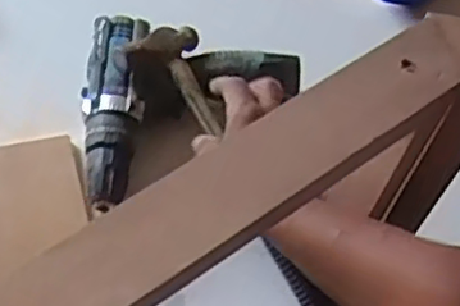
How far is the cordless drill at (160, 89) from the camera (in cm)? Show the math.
Edges: (81, 90), (299, 90)
Actual size ≈ 19.9 cm
Apparent size = 299 - 81 = 218 px
Focal length ≈ 800 px
Depth = focal length × actual size / apparent size = 800 × 19.9 / 218 = 73.0 cm
